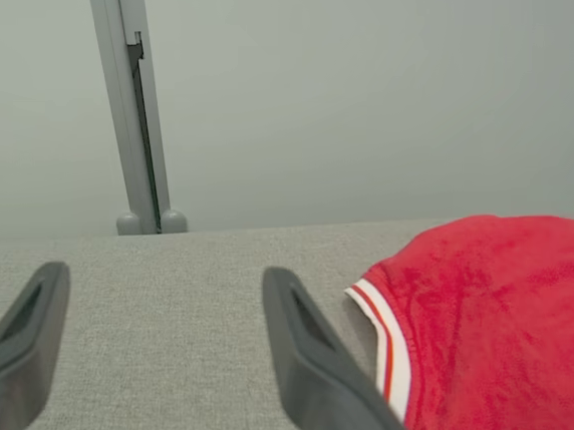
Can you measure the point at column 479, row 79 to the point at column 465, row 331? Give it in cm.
48.2 centimetres
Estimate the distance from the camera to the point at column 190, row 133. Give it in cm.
67.5 centimetres
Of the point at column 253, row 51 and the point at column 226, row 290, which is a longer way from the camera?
The point at column 253, row 51
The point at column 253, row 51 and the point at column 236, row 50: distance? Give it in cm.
2.1 centimetres
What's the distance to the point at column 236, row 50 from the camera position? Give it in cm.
62.9 centimetres
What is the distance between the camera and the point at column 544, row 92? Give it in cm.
68.7 centimetres
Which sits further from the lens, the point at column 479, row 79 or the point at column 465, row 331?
The point at column 479, row 79
